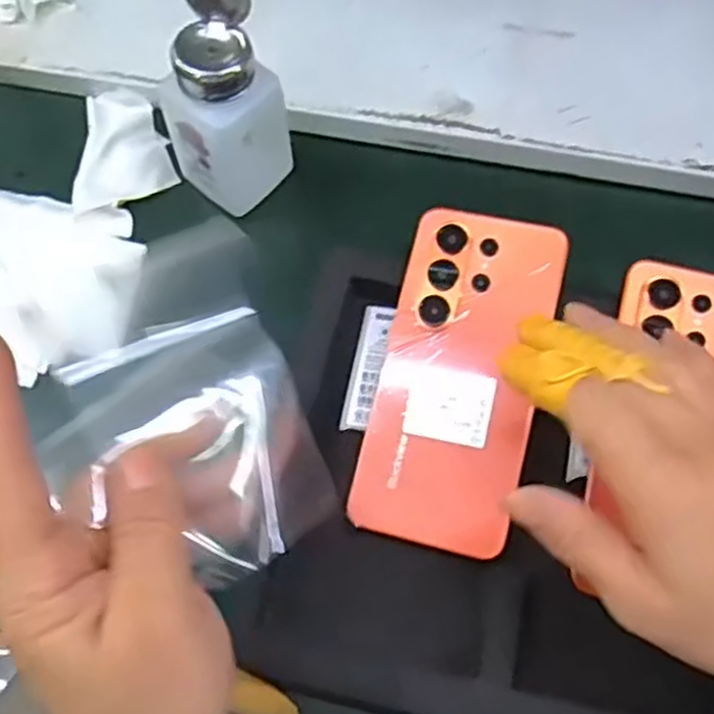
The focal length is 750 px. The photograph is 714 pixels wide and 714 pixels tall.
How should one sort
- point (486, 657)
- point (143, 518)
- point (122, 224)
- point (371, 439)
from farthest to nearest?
point (122, 224), point (371, 439), point (486, 657), point (143, 518)

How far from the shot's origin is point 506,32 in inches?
19.21

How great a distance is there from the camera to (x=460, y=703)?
326 millimetres

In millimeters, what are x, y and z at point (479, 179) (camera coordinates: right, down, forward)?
(73, -107, 451)

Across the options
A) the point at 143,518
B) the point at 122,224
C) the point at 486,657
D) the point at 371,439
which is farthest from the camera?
the point at 122,224

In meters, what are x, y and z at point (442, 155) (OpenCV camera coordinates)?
(0.052, -0.122, 0.455)

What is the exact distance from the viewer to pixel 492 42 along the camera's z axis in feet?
1.590

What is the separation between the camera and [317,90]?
46.3 centimetres

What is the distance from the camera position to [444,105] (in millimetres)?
461

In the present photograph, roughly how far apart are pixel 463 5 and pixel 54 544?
424mm

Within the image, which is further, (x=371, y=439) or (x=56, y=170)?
(x=56, y=170)

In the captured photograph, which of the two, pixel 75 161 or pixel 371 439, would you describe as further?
pixel 75 161

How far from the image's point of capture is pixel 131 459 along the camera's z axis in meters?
0.257

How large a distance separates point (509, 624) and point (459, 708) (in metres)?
0.043

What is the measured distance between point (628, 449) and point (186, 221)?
302 millimetres

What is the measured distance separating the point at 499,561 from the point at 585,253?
0.629ft

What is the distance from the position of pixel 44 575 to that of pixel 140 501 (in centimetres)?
3.9

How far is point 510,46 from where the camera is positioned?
48.3cm

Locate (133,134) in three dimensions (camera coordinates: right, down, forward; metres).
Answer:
(-0.139, -0.139, 0.468)

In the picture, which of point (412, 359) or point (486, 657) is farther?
point (412, 359)

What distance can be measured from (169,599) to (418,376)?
0.189m

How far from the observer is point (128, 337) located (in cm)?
42.4

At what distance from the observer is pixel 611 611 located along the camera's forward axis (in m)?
0.268
